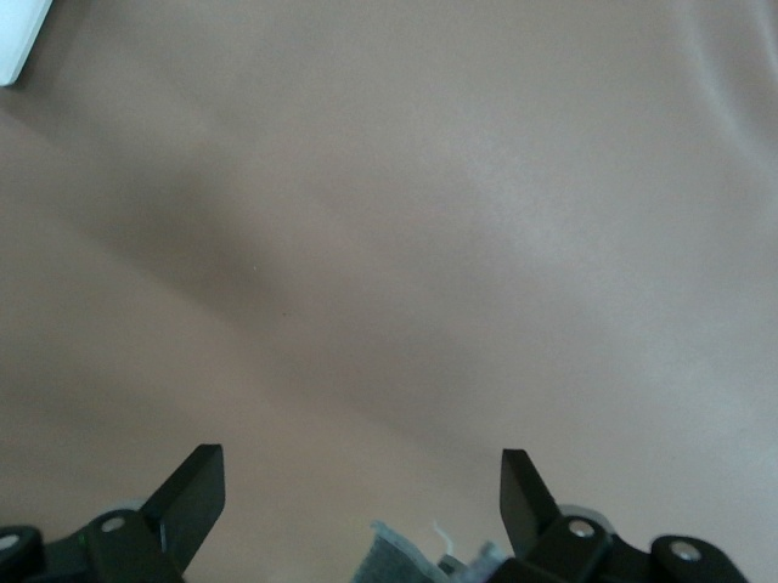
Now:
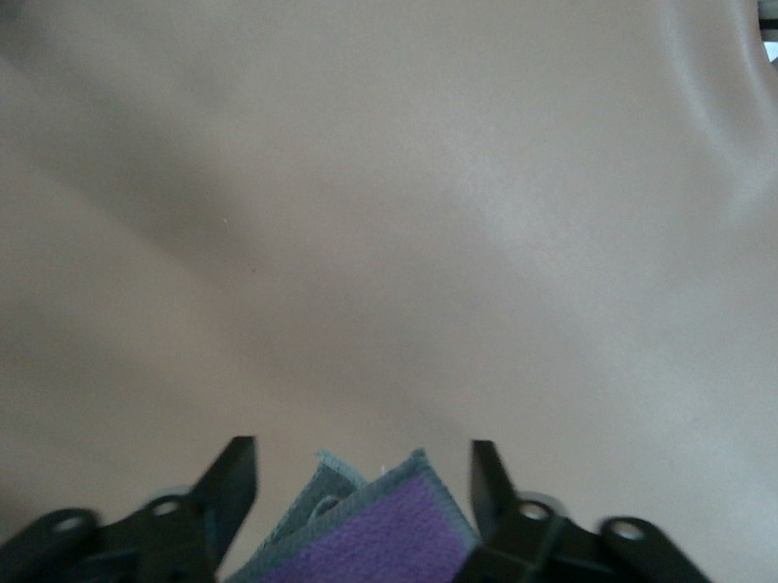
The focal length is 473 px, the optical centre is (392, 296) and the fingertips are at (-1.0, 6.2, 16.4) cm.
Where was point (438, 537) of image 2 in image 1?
out of view
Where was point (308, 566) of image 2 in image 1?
out of view
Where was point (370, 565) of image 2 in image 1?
out of view
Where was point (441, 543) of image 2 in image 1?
out of view
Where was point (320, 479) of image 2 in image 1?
[378, 553]
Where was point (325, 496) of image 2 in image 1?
[385, 572]
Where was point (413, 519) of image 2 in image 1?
out of view
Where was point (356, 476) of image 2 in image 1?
[417, 555]
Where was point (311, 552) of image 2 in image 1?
out of view
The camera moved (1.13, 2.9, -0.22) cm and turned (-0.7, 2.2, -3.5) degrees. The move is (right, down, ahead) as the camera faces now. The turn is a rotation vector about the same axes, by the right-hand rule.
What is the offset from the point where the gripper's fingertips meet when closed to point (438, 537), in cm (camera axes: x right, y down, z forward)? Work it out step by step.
In image 1: out of view, so can't triangulate
Estimated depth ≈ 14.8 cm
Right of the camera = (x - centre x) × depth / focal length = (438 - 392) × 14.8 / 473 = 1.4 cm
Down from the camera = (y - centre y) × depth / focal length = (537 - 296) × 14.8 / 473 = 7.5 cm
From the fingertips = (right, down, depth) - fingertips = (1.4, 7.5, 14.8) - (-1.0, 6.2, 16.4) = (2.4, 1.3, -1.6) cm
Would closing now pinch that exact spot? maybe
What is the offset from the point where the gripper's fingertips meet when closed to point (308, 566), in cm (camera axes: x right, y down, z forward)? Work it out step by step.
In image 1: out of view, so can't triangulate
Estimated depth ≈ 15.1 cm
Right of the camera = (x - centre x) × depth / focal length = (308 - 392) × 15.1 / 473 = -2.7 cm
Down from the camera = (y - centre y) × depth / focal length = (566 - 296) × 15.1 / 473 = 8.6 cm
From the fingertips = (right, down, depth) - fingertips = (-2.7, 8.6, 15.1) - (-1.0, 6.2, 16.4) = (-1.7, 2.4, -1.3) cm
Would closing now pinch that exact spot? no
